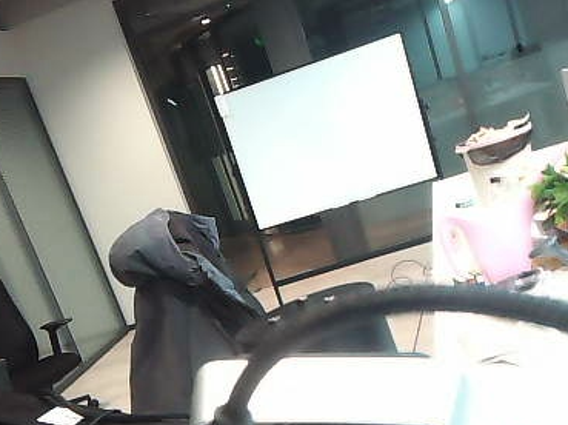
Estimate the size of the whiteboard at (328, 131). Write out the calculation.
True size: about 117.6 cm
Endpoints: (237, 158), (418, 105)
Size in the image = sqrt((418 - 237)^2 + (158 - 105)^2) = 189 px
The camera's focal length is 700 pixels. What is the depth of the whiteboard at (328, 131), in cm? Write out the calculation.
Distance from the camera = focal length * true size / size in the image = 700 * 117.6 / 189 = 435.6 cm
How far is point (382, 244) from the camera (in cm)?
526.6
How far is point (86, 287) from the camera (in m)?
5.74
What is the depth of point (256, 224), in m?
4.61
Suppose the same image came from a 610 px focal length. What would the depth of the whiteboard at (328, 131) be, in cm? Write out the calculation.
Distance from the camera = focal length * true size / size in the image = 610 * 117.6 / 189 = 379.6 cm
